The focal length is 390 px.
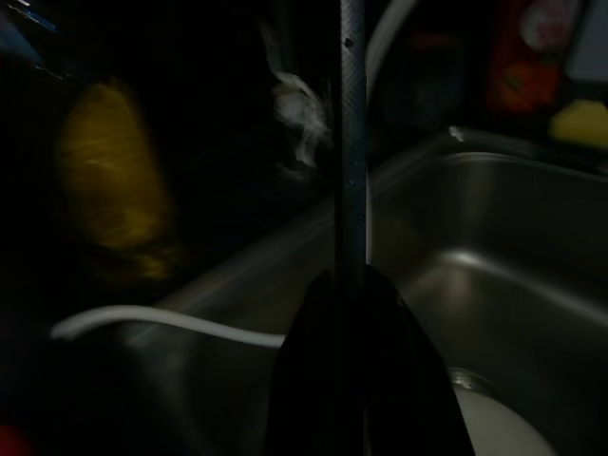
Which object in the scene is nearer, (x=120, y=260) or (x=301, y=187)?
(x=120, y=260)

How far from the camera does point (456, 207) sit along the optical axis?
0.569 meters

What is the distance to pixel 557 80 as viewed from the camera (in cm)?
53.8

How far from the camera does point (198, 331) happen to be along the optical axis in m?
0.327

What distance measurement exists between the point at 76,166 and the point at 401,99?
422 mm

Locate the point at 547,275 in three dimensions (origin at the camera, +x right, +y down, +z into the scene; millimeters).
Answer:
(342, 70, 547)

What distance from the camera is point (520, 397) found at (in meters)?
0.459

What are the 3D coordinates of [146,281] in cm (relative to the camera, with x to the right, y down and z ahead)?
(-14.4, 5.0, 34.9)

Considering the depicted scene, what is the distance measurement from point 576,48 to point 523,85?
0.270ft

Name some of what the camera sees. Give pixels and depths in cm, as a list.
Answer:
- thin dark metal stick (352, 142): 8.6 cm

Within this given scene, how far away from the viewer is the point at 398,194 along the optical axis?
1.638 feet

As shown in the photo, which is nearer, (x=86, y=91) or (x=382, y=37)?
(x=86, y=91)

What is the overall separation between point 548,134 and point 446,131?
130 millimetres

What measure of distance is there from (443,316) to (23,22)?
551mm

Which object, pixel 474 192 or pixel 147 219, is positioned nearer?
pixel 147 219

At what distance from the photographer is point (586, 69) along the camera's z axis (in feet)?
1.751

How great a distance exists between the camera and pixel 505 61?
0.532 meters

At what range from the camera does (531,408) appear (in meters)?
0.447
